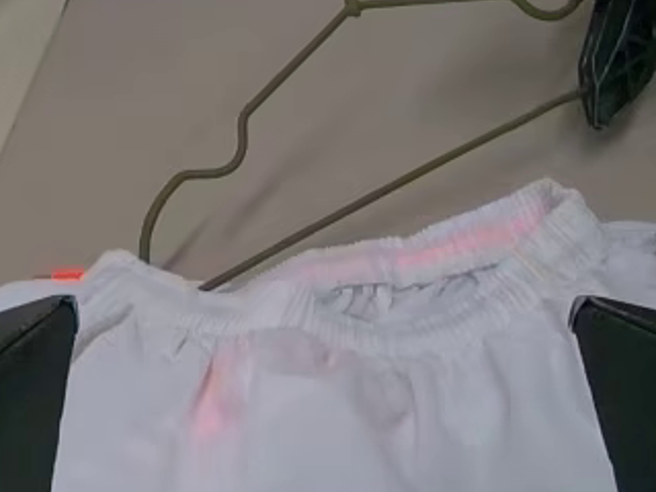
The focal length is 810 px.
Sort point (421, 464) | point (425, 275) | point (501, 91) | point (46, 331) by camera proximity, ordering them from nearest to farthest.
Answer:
point (46, 331), point (421, 464), point (425, 275), point (501, 91)

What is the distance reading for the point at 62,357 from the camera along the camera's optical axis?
96 millimetres

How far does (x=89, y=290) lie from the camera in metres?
0.337

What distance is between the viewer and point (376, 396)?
28.5cm

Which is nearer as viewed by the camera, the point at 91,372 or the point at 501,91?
the point at 91,372

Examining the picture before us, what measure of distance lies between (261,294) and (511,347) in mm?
98

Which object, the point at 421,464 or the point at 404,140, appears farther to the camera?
the point at 404,140

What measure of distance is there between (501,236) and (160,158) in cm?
19.9

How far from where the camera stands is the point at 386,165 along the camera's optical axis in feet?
1.336

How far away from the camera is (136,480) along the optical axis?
0.265 meters

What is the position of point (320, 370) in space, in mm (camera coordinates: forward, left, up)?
(297, 3, -46)

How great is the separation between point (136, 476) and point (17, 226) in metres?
0.211

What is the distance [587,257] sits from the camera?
311mm

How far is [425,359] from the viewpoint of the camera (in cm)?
29.8

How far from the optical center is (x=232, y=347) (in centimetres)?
30.7

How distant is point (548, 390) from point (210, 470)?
11.7 centimetres

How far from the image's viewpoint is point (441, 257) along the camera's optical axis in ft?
1.126

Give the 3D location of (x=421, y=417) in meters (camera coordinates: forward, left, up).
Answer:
(0.277, -0.031, -0.059)

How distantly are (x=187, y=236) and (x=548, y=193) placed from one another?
0.548 ft

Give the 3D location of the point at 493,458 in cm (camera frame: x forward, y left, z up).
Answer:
(26.2, -5.2, -6.8)

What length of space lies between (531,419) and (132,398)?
140mm

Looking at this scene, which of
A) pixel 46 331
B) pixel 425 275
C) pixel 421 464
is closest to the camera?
pixel 46 331
